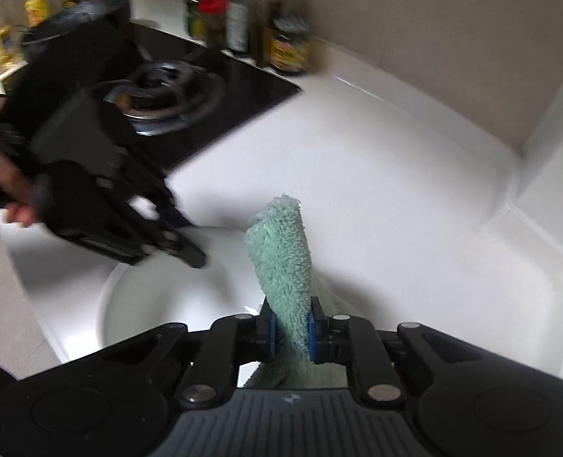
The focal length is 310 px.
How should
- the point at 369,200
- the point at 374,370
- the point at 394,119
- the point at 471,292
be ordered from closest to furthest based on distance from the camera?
the point at 374,370, the point at 471,292, the point at 369,200, the point at 394,119

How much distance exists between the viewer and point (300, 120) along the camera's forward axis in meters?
0.434

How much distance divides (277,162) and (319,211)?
86mm

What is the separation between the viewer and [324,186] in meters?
0.369

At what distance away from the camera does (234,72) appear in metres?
0.500

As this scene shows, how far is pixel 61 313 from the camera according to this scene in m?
0.259

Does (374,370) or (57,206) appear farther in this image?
(57,206)

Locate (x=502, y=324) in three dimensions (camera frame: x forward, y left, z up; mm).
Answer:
(280, -245, -109)

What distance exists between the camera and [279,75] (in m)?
0.502

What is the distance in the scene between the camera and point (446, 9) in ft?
1.072

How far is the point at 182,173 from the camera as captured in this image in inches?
14.37

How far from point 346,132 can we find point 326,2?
25.6cm

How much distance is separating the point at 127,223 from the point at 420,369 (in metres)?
0.171

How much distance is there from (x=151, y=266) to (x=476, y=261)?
1.128 feet

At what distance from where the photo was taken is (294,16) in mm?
459

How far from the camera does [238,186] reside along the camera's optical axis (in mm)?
359

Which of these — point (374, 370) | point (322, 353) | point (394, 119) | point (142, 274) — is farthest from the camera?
point (394, 119)

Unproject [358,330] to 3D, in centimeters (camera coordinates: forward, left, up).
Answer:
(8.5, -2.1, -2.9)

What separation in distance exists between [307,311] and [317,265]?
20.7 centimetres

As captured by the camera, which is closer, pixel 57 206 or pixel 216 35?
pixel 57 206

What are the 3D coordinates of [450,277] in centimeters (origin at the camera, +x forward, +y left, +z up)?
(31.1, -18.5, -5.5)

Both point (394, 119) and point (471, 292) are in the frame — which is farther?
point (394, 119)

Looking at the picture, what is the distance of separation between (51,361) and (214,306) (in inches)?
7.23
